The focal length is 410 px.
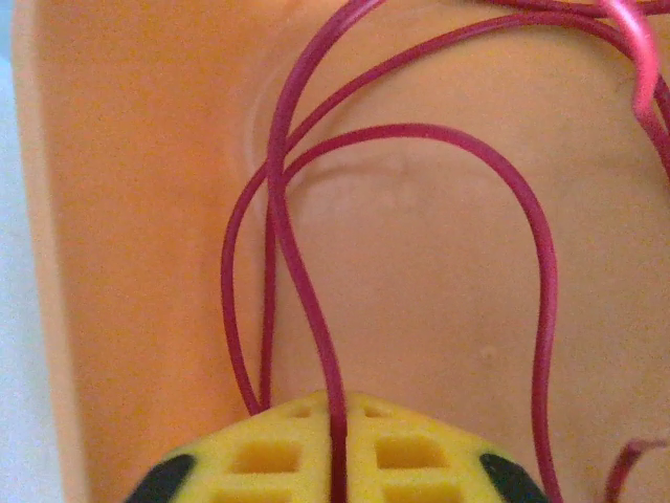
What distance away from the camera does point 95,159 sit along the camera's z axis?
8.3 cm

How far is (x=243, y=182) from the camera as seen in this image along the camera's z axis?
5.05 inches

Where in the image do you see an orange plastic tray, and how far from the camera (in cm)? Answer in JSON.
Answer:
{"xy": [136, 262], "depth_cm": 9.0}

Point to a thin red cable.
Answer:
[546, 283]

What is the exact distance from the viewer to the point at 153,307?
0.09 meters

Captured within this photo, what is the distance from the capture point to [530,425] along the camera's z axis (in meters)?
0.12

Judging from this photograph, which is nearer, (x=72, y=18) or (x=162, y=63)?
(x=72, y=18)

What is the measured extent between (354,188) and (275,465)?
0.08 m

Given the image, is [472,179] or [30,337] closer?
[472,179]

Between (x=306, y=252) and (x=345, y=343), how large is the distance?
3.0cm

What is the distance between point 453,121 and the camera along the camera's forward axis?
0.393ft

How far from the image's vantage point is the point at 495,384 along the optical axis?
11.8cm

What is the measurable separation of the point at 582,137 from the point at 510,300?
0.162 ft

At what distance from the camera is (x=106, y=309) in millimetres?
81

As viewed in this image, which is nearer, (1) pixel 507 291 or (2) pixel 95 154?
(2) pixel 95 154

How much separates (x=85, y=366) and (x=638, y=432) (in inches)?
5.38

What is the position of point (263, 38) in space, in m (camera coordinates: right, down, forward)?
(-0.021, -0.065, 0.121)

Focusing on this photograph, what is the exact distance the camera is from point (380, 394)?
124mm

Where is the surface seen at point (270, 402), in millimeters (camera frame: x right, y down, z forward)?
(-20, 46, 130)
